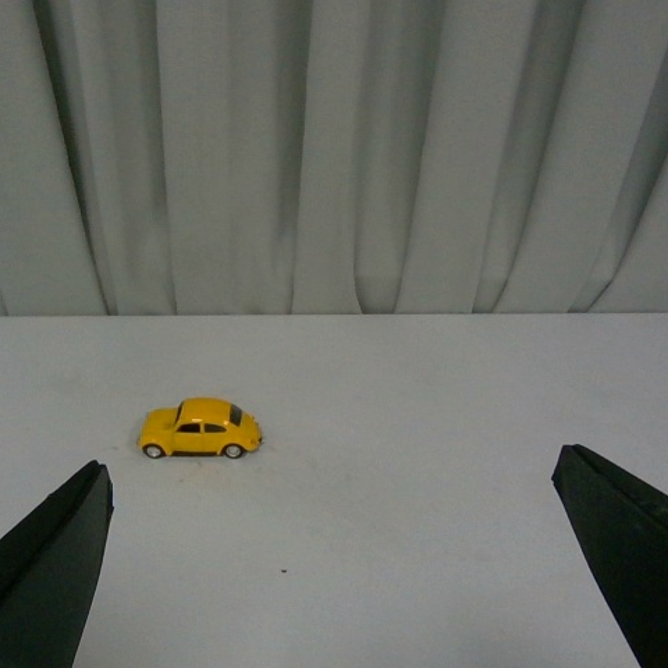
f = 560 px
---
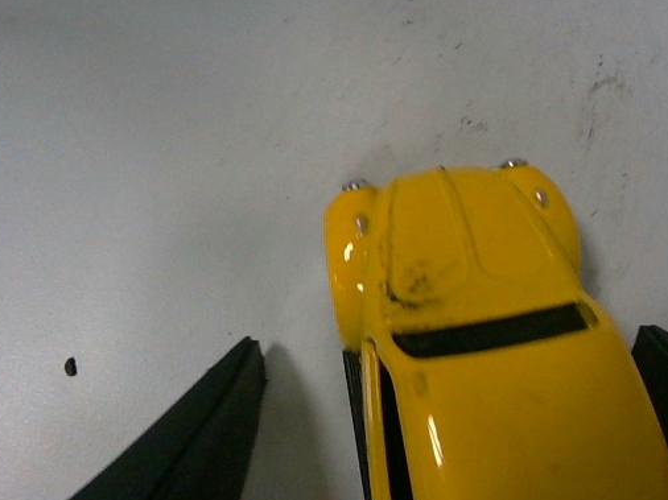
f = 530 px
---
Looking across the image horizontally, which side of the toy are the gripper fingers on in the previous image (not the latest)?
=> right
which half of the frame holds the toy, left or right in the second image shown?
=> right
